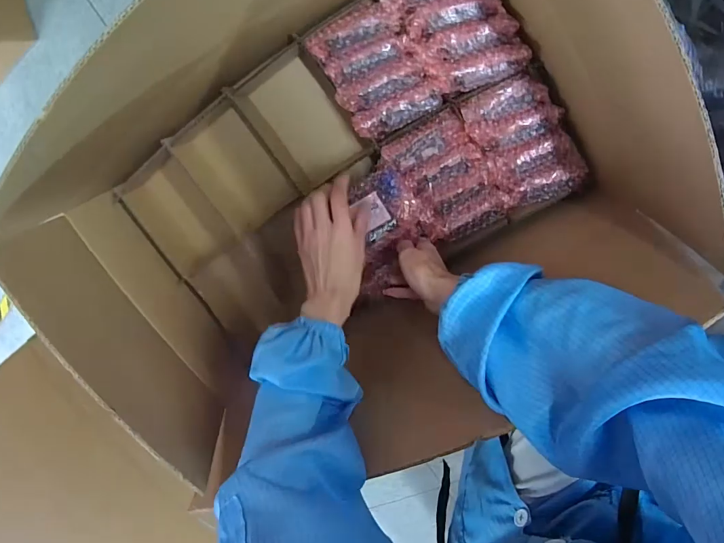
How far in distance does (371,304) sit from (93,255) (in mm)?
394

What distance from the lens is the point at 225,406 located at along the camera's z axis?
0.553 metres

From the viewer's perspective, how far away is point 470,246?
554 millimetres

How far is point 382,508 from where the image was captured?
1.171 m

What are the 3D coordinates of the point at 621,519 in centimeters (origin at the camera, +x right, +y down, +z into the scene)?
(27.3, 24.0, 31.0)

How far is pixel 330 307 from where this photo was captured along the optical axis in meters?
0.432

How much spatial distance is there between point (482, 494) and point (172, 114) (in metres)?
0.607

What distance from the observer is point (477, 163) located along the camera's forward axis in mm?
501

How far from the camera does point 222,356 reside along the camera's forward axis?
23.52 inches

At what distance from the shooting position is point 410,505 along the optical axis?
1098 mm

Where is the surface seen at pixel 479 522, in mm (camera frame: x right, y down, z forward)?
(145, 290, 416)

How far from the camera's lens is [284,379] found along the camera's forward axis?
369 millimetres

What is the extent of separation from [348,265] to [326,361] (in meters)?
0.111

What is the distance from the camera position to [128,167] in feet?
1.711

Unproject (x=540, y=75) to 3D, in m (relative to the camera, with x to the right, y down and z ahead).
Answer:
(0.232, -0.254, 0.463)
